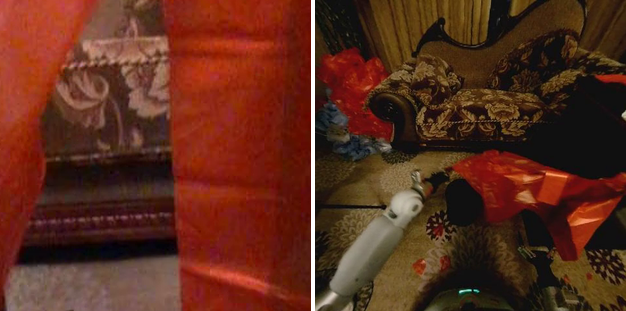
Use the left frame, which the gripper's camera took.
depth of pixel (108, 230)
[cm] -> ~100.9 cm
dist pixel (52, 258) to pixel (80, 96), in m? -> ~0.424 m
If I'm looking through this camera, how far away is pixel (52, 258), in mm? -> ~1100 mm
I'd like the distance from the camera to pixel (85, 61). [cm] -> ~89.3 cm
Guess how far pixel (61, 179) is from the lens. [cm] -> ~99.3 cm
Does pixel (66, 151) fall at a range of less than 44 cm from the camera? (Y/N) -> N
